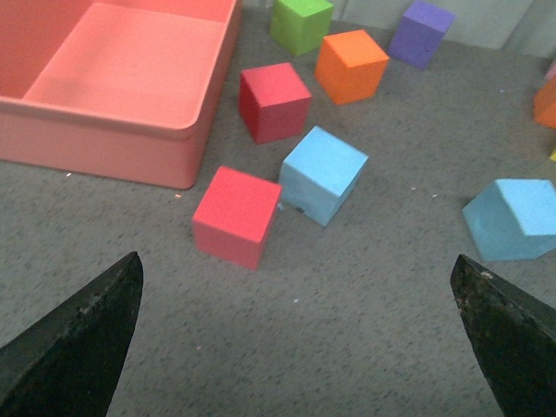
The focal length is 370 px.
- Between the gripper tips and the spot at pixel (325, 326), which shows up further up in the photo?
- The gripper tips are further up in the photo.
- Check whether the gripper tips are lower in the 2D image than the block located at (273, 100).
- Yes.
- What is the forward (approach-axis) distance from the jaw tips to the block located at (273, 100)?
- I'd say 31 cm.
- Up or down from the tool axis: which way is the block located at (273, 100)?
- Move down.
